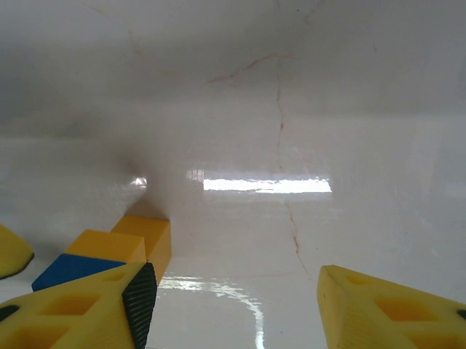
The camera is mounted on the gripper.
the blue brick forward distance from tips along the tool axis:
2.0 centimeters
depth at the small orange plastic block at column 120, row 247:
13.3 centimeters
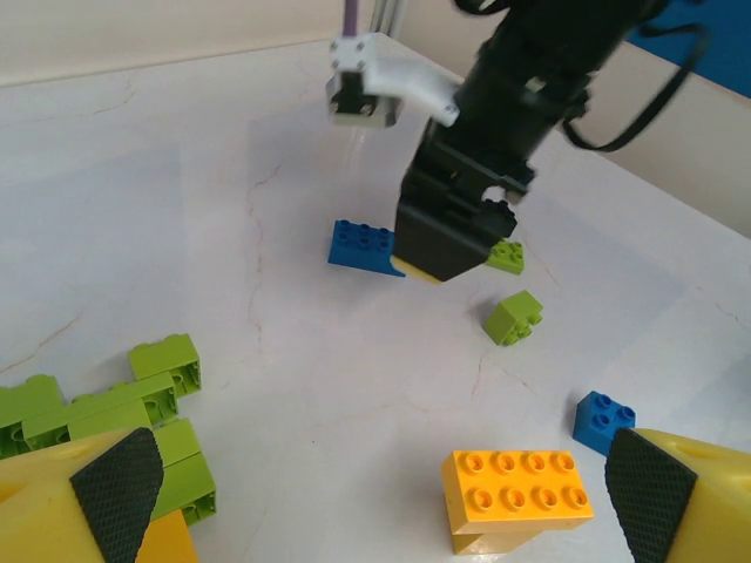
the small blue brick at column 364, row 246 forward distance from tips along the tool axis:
26.1 centimeters
